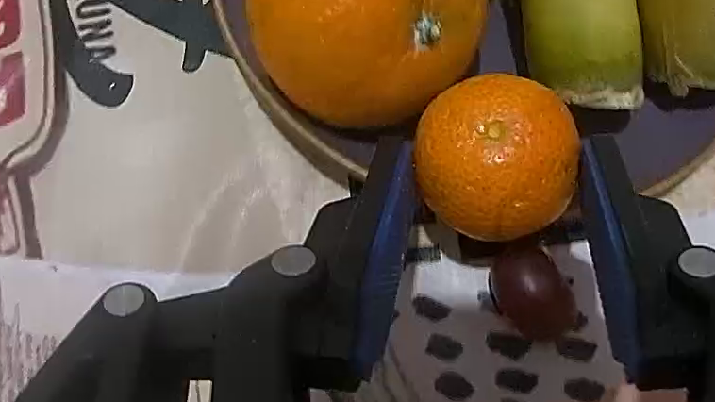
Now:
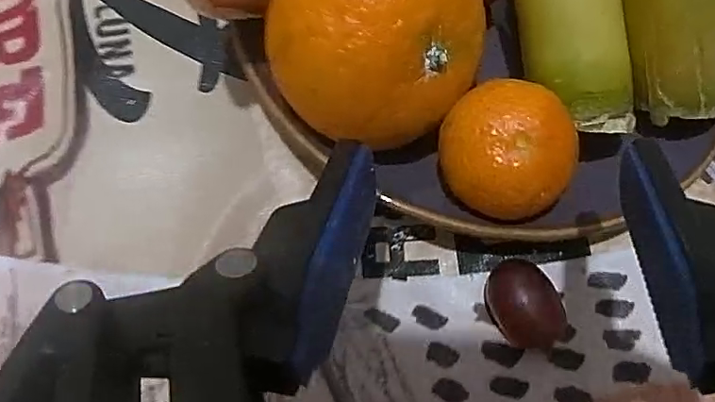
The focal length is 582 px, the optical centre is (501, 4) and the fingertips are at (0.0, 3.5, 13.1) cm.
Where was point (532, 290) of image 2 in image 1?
[540, 276]
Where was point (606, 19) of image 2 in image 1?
out of view
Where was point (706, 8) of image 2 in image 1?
out of view
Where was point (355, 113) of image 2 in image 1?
[335, 85]
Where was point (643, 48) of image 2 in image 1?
[657, 13]
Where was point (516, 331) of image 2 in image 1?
[522, 321]
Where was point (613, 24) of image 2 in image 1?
out of view
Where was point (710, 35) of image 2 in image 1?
out of view
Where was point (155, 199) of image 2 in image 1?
[138, 187]
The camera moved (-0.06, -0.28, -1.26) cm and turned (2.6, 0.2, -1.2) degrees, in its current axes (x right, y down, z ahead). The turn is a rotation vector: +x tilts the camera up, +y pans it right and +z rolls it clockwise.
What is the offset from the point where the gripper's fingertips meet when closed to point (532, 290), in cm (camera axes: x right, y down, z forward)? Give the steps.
Same point in image 1: (540, 276)
Lens distortion: too large to triangulate
Estimated depth ≈ 14.6 cm
Right of the camera ≈ 0.9 cm
Down from the camera ≈ 7.9 cm
Offset = (right, down, depth) − fingertips = (0.9, 7.9, 14.6) − (0.0, 3.5, 13.1) = (0.9, 4.4, 1.5) cm
Between the fingers? no
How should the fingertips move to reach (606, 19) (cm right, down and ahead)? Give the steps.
Same point in image 1: out of view, so can't triangulate
Estimated depth ≈ 17.3 cm
Right of the camera = (x − centre x) × depth ÷ focal length = (606 − 501) × 17.3 ÷ 582 = 3.1 cm
Down from the camera = (y − centre y) × depth ÷ focal length = (19 − 4) × 17.3 ÷ 582 = 0.4 cm
Offset = (right, down, depth) − fingertips = (3.1, 0.4, 17.3) − (0.0, 3.5, 13.1) = (3.1, -3.1, 4.2) cm
Between the fingers? no
